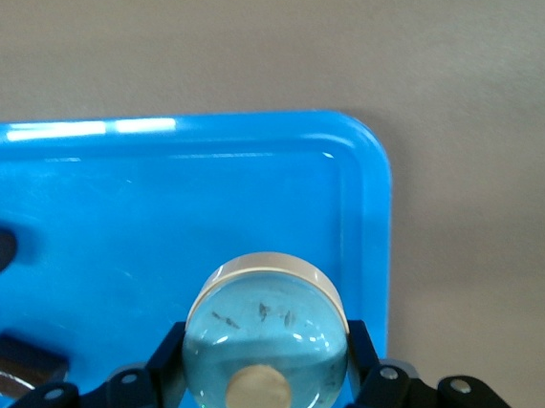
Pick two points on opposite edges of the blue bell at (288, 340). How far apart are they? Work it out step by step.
True span: about 5.6 cm
Edges: (184, 340), (348, 340)
Span in the image = 348 - 184 = 164 px
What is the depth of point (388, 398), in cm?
9.8
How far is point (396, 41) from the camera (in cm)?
20.2
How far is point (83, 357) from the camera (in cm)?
27.0
